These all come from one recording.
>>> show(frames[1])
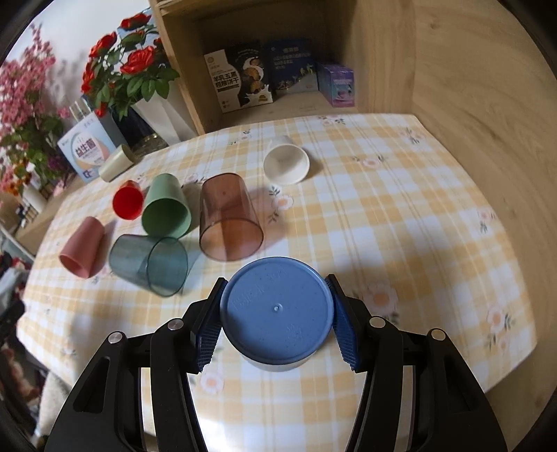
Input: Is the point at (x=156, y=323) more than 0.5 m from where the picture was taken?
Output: No.
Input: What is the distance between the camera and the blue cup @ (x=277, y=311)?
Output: 0.091 m.
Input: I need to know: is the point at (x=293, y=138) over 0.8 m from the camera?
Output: No.
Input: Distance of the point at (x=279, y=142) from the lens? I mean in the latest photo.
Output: 0.293 m.
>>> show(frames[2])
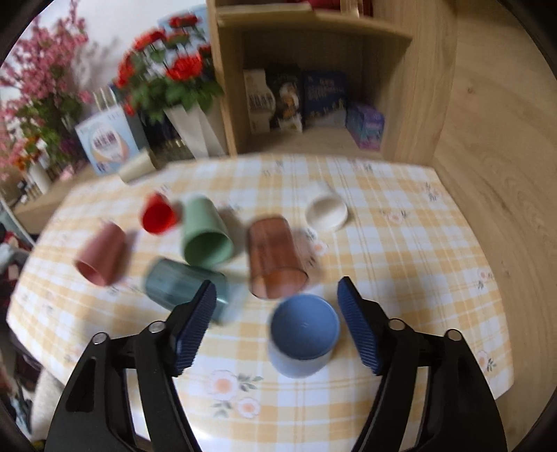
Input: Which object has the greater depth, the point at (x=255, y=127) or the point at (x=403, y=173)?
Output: The point at (x=255, y=127).
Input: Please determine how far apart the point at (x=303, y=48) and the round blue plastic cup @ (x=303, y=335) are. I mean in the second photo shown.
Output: 0.815 m.
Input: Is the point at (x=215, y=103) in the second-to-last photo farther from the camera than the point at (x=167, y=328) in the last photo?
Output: Yes.
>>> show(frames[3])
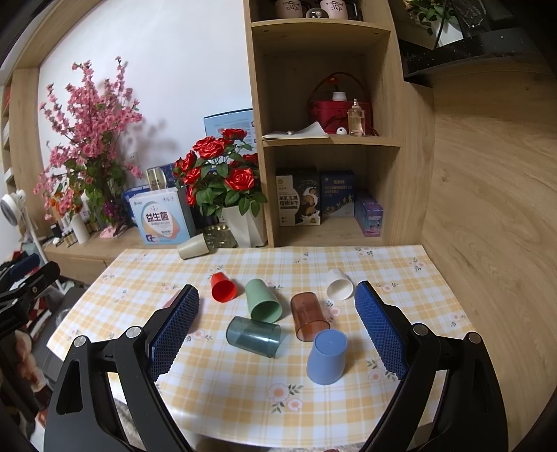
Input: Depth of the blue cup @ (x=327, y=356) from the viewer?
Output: 0.274 m.
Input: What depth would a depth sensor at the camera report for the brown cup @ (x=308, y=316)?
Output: 0.392 m.
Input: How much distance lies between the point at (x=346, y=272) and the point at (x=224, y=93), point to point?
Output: 0.892 m.
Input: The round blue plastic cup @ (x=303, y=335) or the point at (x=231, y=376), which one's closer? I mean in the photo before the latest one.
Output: The round blue plastic cup @ (x=303, y=335).
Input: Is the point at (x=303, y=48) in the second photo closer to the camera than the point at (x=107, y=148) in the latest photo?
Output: Yes.
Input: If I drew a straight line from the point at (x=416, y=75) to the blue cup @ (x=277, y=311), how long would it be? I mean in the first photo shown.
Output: 0.582 m.
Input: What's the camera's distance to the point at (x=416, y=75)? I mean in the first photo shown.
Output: 0.329 m.
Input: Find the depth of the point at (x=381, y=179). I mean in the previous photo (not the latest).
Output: 0.438 m.
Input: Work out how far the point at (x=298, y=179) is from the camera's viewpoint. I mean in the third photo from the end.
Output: 0.315 m.
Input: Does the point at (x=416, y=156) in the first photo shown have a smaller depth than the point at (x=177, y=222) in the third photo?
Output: Yes.
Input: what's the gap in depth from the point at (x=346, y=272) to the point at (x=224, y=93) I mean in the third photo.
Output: 0.221 m.
